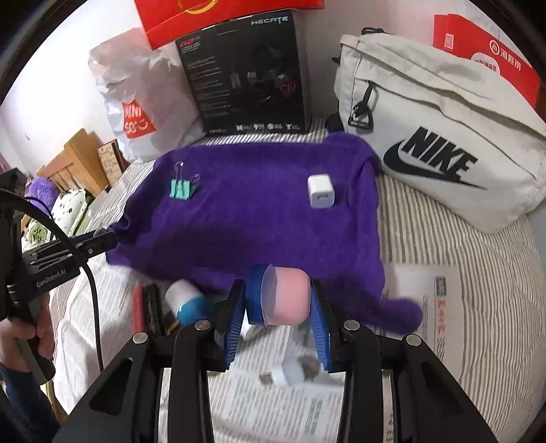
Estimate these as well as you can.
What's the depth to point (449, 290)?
It's roughly 15.5 centimetres from the lens.
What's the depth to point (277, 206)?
It's roughly 25.5 centimetres from the lens.
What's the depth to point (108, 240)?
It's roughly 17.0 centimetres from the lens.
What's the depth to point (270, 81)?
It's roughly 28.0 centimetres from the lens.
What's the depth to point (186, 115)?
It's roughly 34.7 centimetres from the lens.
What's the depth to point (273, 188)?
It's roughly 27.3 centimetres from the lens.
